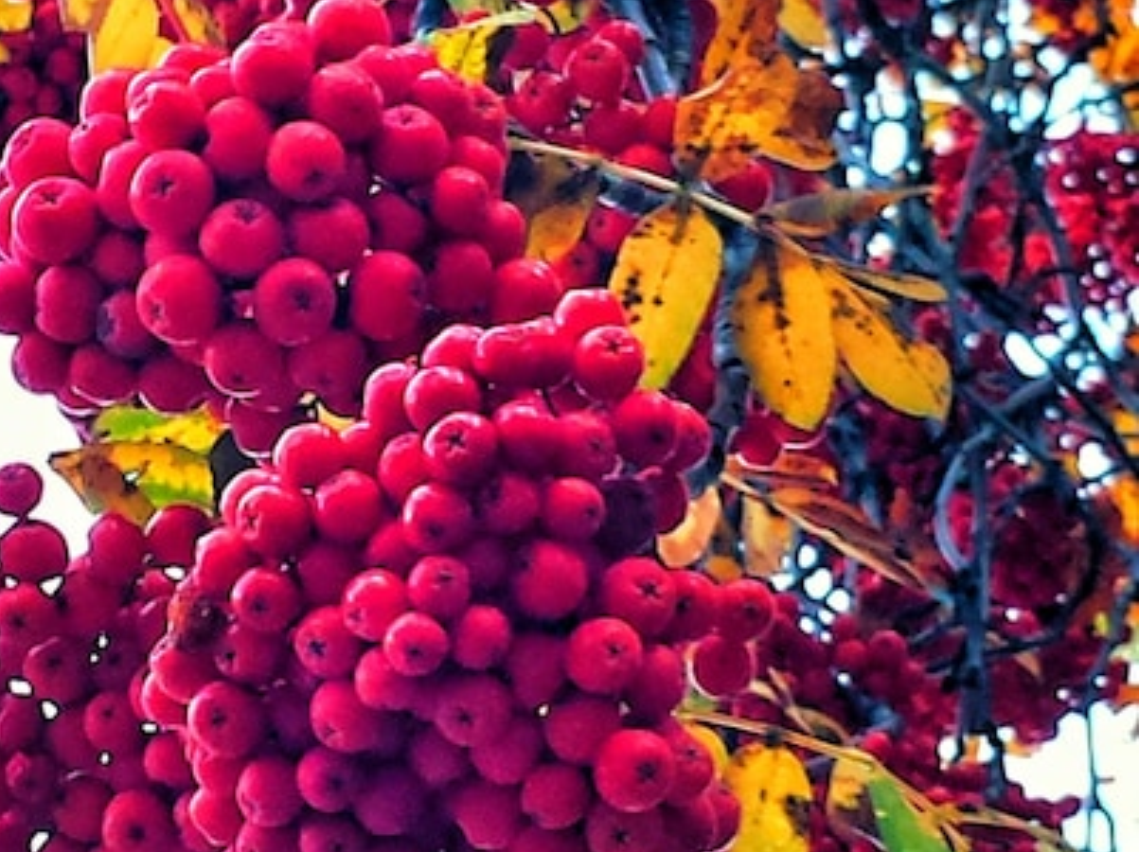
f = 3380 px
Q1. Verify: width of the orange leaf located at x=668, y=285 > 3 cm?
a. Yes
b. No
A1. b

Q2. How far is the orange leaf located at x=668, y=285 from me, looking through this camera?
a. 85 cm
b. 47 cm
A2. b

Q3. Determine the distance from the orange leaf located at x=668, y=285 to the ripe berry bunch located at x=453, y=677.
a. 22 cm
b. 8 cm
c. 14 cm
d. 5 cm
A3. b

